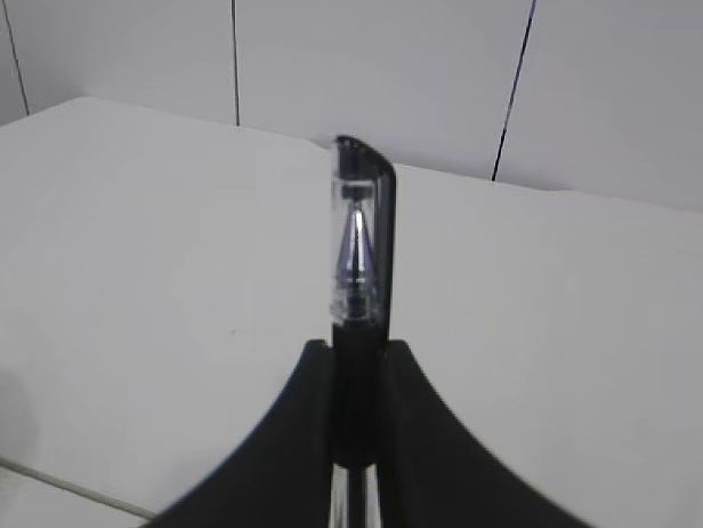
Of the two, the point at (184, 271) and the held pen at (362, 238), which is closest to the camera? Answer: held pen at (362, 238)
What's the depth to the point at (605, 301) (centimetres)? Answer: 54.9
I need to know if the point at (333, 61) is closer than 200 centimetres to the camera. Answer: yes
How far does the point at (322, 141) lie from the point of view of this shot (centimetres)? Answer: 86.5
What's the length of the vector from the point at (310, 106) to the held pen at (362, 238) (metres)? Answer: 0.765
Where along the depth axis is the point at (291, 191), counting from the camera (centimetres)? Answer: 71.8
